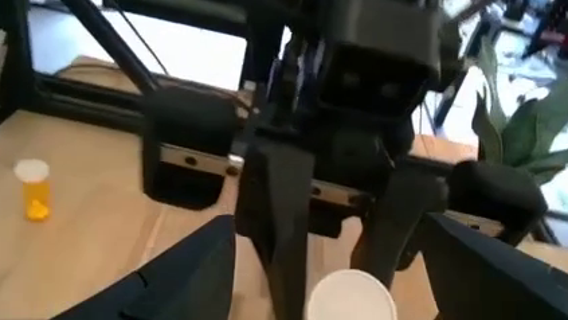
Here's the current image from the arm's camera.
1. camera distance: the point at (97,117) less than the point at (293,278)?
Nope
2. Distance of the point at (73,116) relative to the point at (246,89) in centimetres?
26.8 centimetres
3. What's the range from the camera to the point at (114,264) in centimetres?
41.9 centimetres
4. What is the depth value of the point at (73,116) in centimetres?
57.9 centimetres
